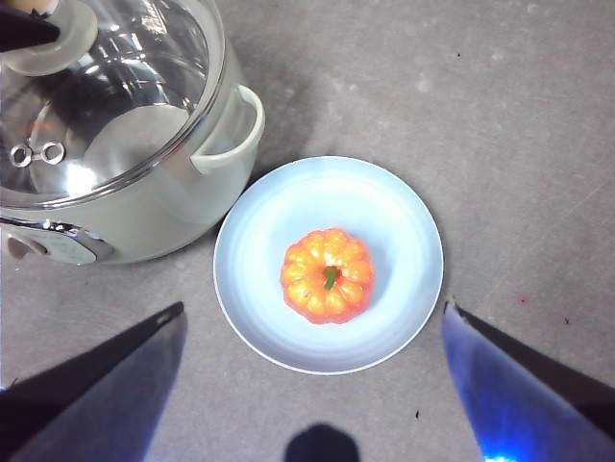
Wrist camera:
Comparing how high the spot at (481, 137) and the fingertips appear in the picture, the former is higher.
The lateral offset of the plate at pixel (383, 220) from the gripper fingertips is 6.5 centimeters right.
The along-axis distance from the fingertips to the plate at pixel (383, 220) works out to 26.7 centimeters.
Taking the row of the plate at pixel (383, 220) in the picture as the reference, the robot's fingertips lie below it.
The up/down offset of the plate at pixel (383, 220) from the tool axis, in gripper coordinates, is 6.7 centimeters down.
